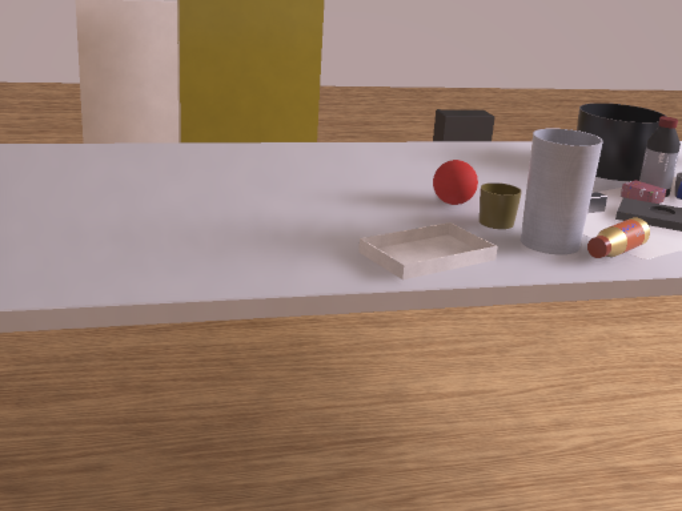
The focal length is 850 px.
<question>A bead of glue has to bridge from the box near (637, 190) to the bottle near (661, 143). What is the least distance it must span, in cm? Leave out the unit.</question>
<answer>0.8</answer>
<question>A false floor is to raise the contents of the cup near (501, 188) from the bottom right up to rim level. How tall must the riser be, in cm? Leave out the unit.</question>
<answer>4.8</answer>
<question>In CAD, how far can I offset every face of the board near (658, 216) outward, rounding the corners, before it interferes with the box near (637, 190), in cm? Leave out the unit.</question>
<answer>2.2</answer>
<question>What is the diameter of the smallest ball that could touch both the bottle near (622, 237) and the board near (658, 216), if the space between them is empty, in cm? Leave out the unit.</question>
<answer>9.8</answer>
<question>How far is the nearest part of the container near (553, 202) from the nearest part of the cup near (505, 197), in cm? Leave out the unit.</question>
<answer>2.5</answer>
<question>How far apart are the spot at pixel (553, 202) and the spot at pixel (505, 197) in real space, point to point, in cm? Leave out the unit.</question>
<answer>10.1</answer>
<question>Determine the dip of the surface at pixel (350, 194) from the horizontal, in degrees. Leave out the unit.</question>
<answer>0</answer>
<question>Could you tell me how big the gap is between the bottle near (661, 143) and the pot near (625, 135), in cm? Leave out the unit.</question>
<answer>3.0</answer>
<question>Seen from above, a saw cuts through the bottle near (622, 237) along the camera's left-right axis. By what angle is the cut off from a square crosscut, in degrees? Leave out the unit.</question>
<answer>45</answer>
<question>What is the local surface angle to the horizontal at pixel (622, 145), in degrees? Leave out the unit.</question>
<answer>86</answer>
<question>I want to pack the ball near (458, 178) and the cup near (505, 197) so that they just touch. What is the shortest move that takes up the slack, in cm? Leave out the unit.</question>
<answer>3.4</answer>
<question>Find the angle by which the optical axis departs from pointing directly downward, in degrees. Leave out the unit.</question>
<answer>68</answer>
